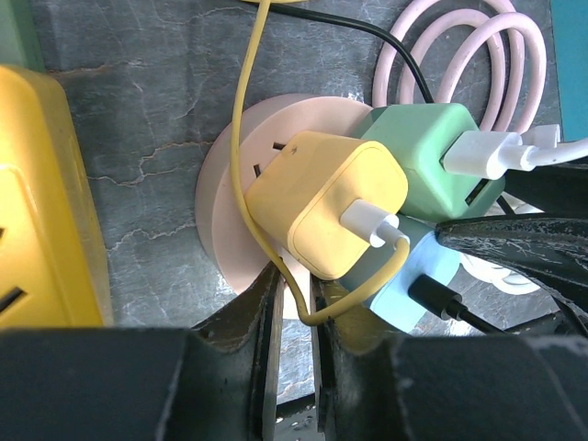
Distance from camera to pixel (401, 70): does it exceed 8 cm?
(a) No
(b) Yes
b

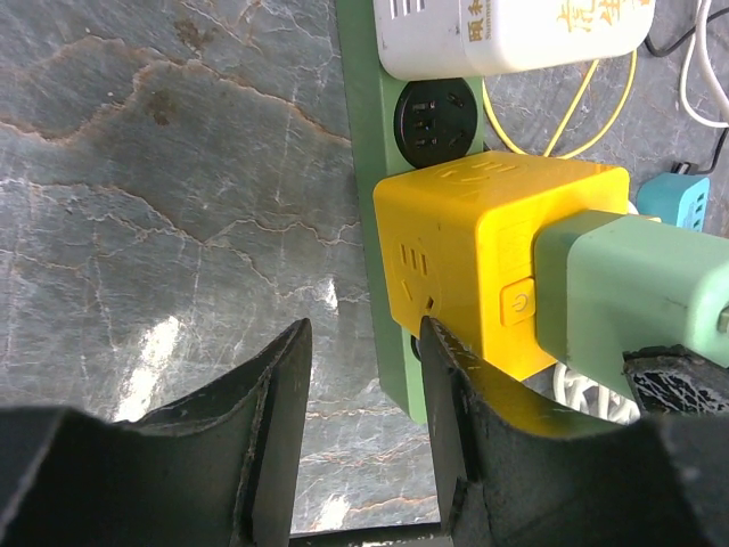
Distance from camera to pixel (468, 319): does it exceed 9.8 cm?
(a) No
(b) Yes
b

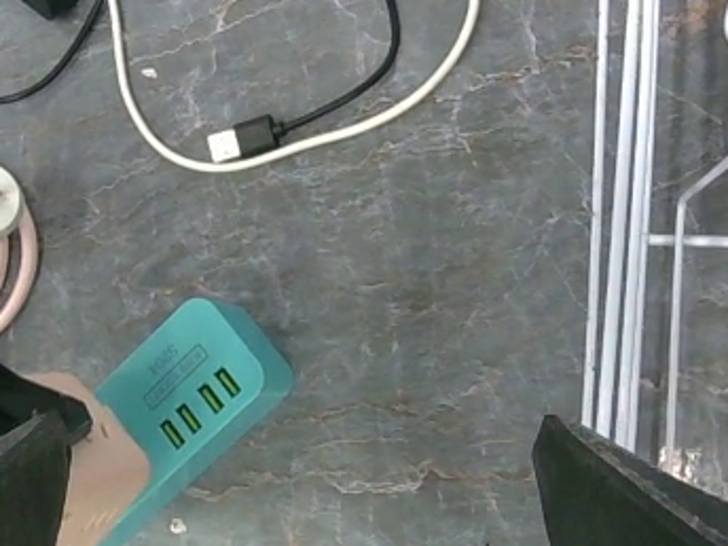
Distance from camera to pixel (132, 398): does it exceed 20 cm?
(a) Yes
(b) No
a

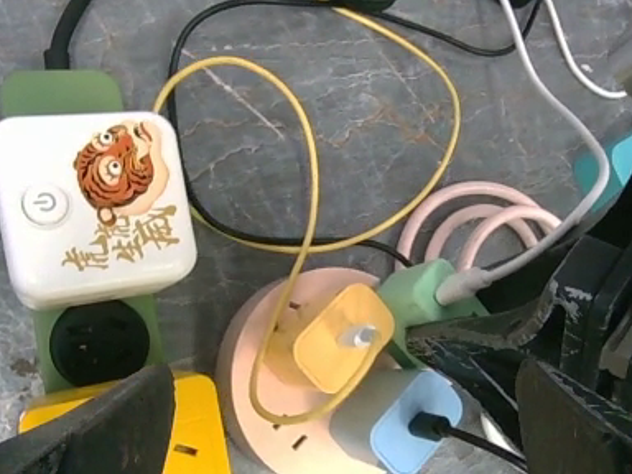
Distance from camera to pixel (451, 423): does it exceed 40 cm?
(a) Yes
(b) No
b

